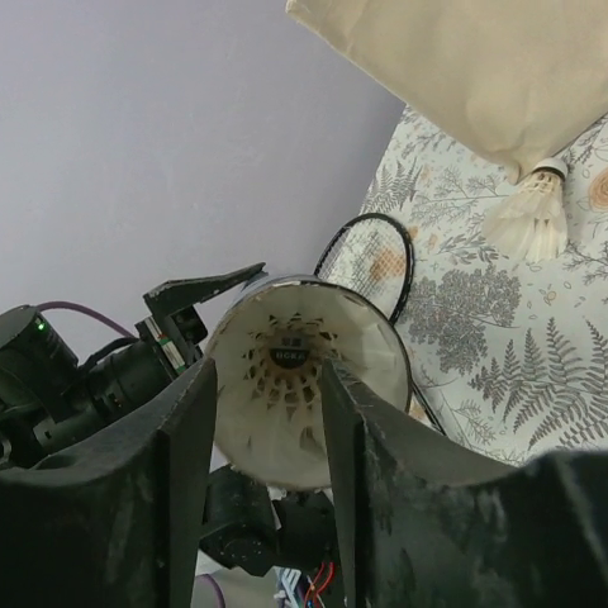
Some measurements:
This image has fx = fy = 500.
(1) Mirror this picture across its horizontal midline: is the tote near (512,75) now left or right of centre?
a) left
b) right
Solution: b
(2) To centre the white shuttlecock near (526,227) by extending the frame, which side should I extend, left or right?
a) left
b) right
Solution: b
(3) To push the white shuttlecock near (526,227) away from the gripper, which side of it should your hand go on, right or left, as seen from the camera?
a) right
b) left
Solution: b
